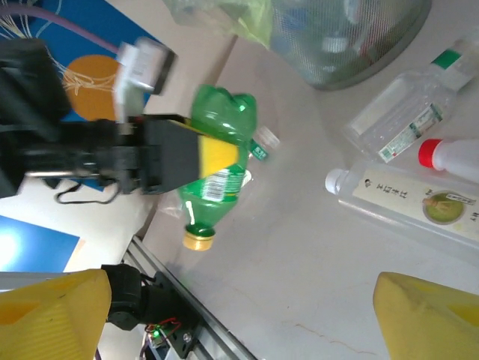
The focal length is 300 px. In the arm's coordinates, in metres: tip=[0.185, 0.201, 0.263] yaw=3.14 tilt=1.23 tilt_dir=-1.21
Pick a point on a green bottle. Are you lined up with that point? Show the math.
Green bottle: at (223, 115)
Going straight down, the gripper lands at: (459, 349)
Offset right in the image ≈ -0.071 m
Offset up in the image ≈ 0.170 m
Image right, in the arm's axes = (cos(yaw), sin(yaw)) = (cos(3.14), sin(3.14)) = (-1.000, 0.002)
Image up, in the arm's axes = (-sin(yaw), cos(yaw)) = (-0.002, -1.000)
Move = offset right · image right + offset up · image up = -0.071 · (-1.000, 0.002) + 0.170 · (-0.002, -1.000) = (0.071, -0.170) m
New position = tip + move = (0.185, 0.201) + (0.071, -0.170) = (0.256, 0.031) m
Length of the move = √(0.071² + (-0.170)²) = 0.184 m
Lined up (within 0.02 m)? 0.184 ≥ 0.02, so no
